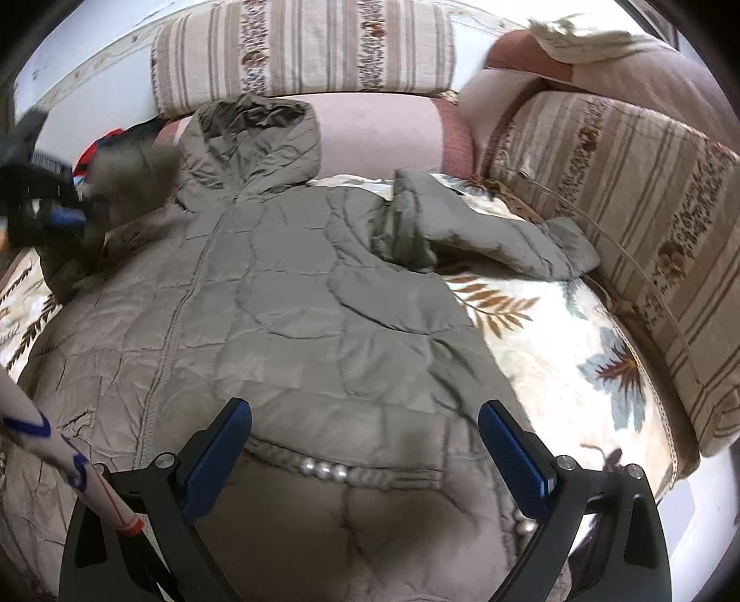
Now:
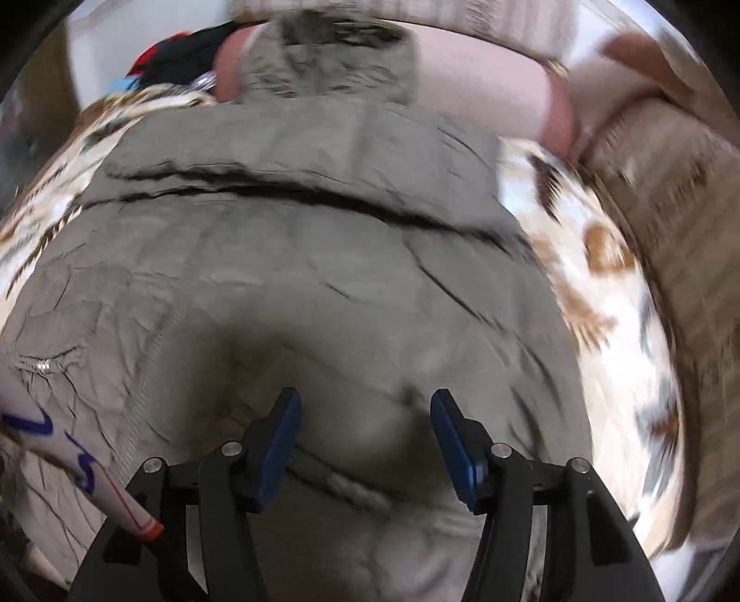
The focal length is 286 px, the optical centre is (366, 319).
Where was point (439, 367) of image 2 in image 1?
[364, 368]
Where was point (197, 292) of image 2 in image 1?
[177, 356]
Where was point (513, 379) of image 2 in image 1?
[428, 364]
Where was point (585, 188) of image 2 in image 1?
[492, 197]
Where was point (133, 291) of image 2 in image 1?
[125, 363]
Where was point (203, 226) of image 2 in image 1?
[171, 307]
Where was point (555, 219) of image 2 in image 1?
hidden
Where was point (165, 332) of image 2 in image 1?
[158, 389]
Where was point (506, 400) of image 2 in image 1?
[426, 380]
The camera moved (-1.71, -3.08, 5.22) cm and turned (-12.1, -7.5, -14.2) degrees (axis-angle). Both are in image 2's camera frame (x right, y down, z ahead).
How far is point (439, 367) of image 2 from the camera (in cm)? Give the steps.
Match in image 1: (364, 368)
Lens distortion: small
Corrected for the turn = (364, 368) rotated by (12.1, 7.5, 14.2) degrees = (397, 310)
Disparity in y = 310 - 367 = -57 px
Pixels from centre = 310 - 319 = -9 px
Depth = (focal length × move down - pixels from centre × move ahead) / disparity = (286 × (-3.08) - (-9) × 5.22) / (-57) = (-880.88 - (-46.98)) / (-57) = -833.9 / (-57) = 14.6 cm
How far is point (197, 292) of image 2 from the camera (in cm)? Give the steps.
Match in image 1: (177, 356)
Lens distortion: too large to triangulate
Estimated depth ≈ 15.8 cm
